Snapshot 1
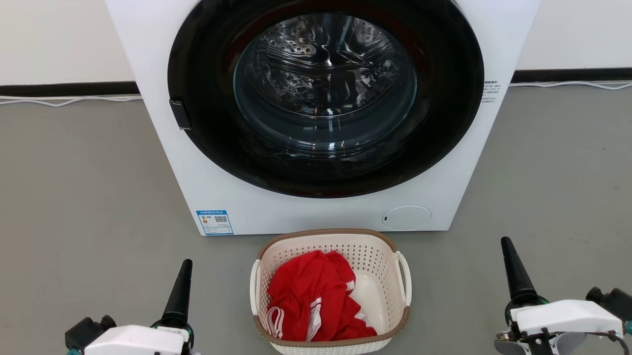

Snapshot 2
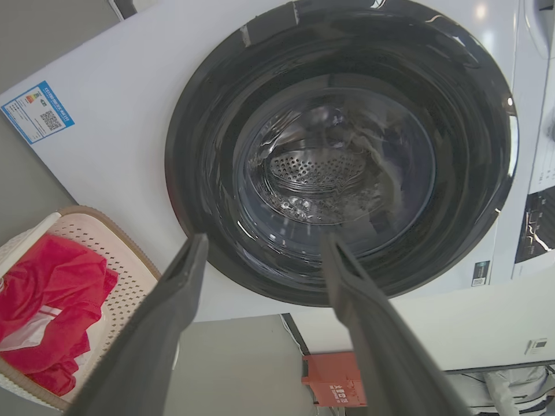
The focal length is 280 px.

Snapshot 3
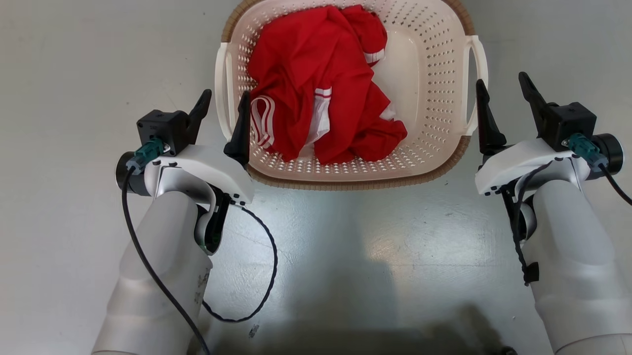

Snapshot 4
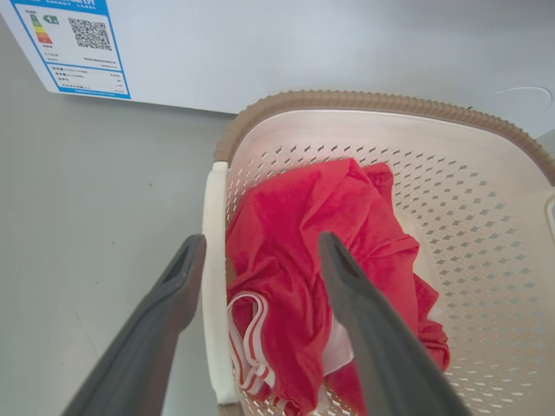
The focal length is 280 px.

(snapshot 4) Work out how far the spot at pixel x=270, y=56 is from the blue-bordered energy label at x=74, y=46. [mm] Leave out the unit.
163

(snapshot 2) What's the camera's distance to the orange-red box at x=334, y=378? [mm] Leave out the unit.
1412

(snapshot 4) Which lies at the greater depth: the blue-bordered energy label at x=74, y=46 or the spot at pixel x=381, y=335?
blue-bordered energy label at x=74, y=46

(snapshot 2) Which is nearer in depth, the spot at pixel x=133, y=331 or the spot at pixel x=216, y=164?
spot at pixel x=133, y=331

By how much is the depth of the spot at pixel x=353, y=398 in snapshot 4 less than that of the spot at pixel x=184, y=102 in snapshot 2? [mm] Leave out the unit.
135

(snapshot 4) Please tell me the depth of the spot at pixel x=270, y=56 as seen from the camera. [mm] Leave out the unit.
239

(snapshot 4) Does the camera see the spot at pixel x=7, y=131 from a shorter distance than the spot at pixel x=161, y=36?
Nope

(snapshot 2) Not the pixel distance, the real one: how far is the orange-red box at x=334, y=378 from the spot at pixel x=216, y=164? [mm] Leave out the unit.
1397

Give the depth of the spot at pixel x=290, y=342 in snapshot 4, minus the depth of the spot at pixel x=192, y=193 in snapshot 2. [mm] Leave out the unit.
-216

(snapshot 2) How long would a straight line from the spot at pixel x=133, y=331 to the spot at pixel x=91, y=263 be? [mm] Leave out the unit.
452

